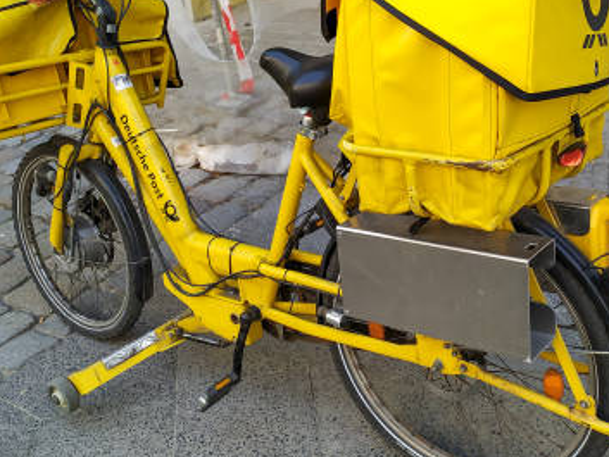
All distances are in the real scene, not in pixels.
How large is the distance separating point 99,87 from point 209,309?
0.98 meters

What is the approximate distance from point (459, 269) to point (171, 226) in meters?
1.39

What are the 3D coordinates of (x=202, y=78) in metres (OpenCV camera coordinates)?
(-0.92, -1.36, 6.74)

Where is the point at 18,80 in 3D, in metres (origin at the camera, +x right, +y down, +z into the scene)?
(-1.15, -0.60, 3.05)

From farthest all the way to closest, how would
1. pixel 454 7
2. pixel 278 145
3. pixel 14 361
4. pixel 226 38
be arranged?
pixel 226 38 → pixel 278 145 → pixel 14 361 → pixel 454 7

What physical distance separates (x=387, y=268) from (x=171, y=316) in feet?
5.88

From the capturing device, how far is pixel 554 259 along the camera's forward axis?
1.93 meters

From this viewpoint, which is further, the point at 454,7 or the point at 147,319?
the point at 147,319

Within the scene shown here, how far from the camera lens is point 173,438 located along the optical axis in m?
2.84

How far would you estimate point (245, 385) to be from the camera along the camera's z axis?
307 centimetres

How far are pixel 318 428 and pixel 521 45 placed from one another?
66.5 inches

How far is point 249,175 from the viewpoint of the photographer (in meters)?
4.94

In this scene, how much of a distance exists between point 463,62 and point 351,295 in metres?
0.78

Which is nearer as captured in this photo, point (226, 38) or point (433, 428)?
point (433, 428)

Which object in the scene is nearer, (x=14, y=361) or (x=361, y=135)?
(x=361, y=135)

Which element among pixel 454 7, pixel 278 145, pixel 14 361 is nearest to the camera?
pixel 454 7

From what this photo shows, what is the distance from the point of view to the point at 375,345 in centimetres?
236

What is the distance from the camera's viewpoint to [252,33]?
705cm

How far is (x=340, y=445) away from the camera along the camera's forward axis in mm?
2687

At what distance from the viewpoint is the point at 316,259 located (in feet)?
8.65

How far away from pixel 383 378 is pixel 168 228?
103 cm

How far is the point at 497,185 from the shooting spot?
180 centimetres

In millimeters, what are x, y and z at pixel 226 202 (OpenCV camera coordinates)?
(-474, -160, 4583)
